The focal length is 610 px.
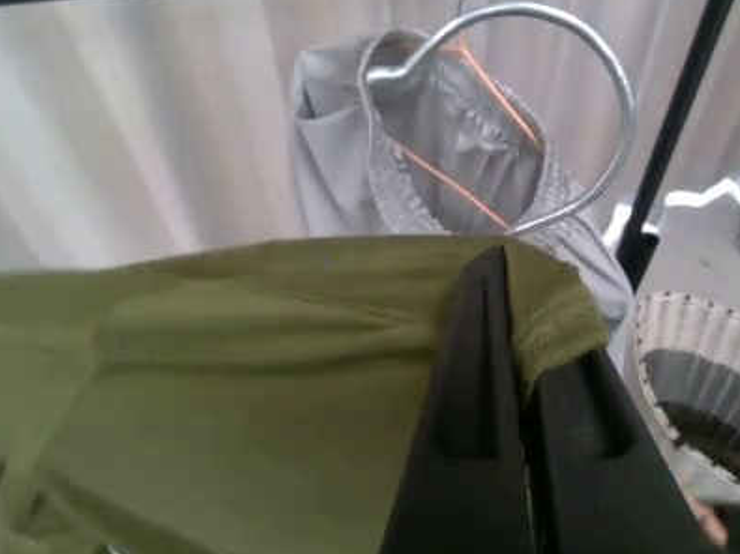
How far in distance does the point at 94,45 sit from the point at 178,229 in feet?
1.352

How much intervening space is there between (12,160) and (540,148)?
966 millimetres

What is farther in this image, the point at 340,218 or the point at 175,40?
the point at 175,40

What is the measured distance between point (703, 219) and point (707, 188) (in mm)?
116

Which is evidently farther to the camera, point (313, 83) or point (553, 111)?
point (553, 111)

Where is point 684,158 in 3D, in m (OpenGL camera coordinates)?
(0.863, 0.329, -1.567)

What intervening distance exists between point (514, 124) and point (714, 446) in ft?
3.315

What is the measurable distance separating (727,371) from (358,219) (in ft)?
2.852

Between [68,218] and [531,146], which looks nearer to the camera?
[531,146]

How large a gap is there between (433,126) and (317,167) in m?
0.133

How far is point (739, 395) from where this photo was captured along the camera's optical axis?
3.622 ft

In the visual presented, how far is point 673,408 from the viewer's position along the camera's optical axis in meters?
1.206

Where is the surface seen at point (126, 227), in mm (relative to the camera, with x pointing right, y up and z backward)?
(-478, 98, -1279)

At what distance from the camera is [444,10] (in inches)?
42.05

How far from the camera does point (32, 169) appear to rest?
1135 mm

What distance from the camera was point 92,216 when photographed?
4.067ft

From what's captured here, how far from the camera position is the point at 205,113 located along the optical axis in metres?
1.131

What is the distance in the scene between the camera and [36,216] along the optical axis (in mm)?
1208

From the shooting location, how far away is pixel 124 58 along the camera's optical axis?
1022 millimetres

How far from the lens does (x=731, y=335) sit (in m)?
1.026

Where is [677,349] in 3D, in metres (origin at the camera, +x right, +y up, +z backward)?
(0.595, -0.140, -1.107)
